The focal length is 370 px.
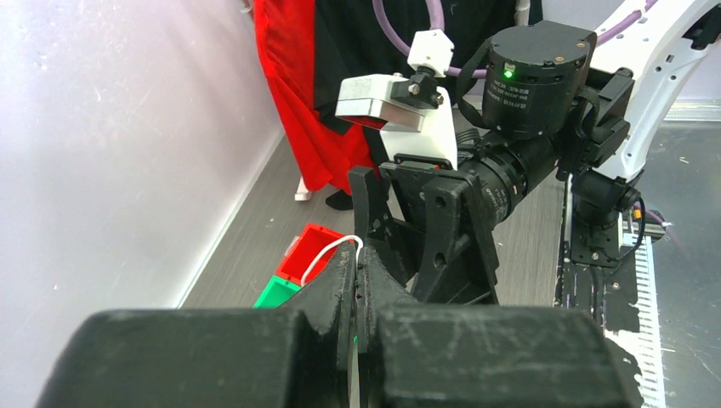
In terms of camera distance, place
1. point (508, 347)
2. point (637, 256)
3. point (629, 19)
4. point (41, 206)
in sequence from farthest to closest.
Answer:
point (637, 256) → point (41, 206) → point (629, 19) → point (508, 347)

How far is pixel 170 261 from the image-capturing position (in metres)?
0.775

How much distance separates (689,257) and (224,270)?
0.855m

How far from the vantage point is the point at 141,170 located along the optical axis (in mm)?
693

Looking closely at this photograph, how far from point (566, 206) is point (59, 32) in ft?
2.912

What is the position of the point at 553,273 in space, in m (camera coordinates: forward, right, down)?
(0.620, 0.329, 0.114)

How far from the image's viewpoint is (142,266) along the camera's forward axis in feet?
2.359

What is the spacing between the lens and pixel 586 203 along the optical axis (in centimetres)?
60.5

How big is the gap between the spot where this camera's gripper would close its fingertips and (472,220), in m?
0.079

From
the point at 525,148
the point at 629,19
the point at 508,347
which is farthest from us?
the point at 629,19

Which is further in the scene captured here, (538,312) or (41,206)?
(41,206)

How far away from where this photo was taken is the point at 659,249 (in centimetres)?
59.4

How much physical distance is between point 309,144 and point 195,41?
0.383 meters

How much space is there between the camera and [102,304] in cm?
65.7

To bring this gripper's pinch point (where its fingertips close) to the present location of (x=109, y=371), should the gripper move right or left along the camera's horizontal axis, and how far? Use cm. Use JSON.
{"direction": "left", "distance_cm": 1.9}

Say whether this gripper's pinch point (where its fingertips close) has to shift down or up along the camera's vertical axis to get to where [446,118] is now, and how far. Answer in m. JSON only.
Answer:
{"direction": "up", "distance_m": 0.069}

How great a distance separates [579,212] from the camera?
639 mm

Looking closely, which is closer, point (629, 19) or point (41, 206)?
point (629, 19)

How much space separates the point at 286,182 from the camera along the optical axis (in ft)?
3.012

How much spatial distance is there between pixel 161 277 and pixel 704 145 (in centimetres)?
108.7

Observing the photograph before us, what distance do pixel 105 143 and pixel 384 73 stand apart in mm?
495

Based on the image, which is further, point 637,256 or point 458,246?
point 637,256

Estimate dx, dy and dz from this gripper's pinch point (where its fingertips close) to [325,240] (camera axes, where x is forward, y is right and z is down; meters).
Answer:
(0.569, -0.066, 0.048)

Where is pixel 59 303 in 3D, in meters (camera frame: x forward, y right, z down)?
(0.594, -0.492, 0.158)

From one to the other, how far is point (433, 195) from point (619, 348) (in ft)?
1.711

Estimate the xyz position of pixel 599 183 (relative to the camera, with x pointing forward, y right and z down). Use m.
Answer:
(0.546, 0.360, -0.035)

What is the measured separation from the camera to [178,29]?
72.7 cm
